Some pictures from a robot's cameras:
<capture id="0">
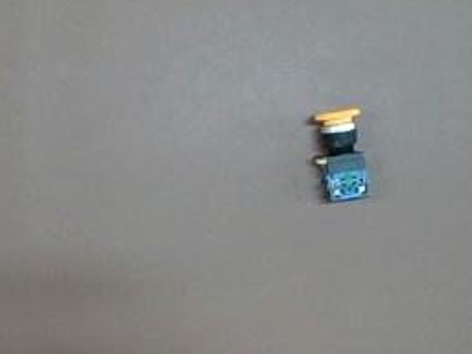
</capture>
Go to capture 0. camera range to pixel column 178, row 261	0.640 metres
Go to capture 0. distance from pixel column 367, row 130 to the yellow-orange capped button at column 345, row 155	0.043 metres
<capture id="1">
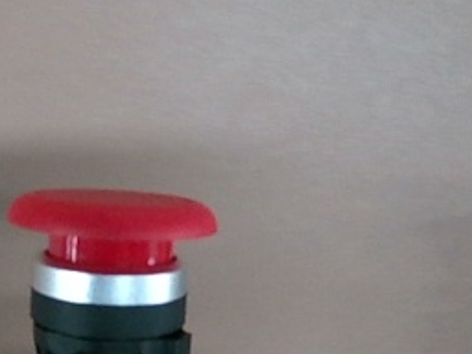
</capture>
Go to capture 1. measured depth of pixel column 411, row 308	0.281 metres
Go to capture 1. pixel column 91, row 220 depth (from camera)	0.125 metres
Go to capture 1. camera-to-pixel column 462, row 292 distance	0.283 metres
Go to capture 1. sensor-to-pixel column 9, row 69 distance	0.259 metres
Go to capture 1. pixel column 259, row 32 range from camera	0.266 metres
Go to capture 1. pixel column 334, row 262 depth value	0.277 metres
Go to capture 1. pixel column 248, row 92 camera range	0.268 metres
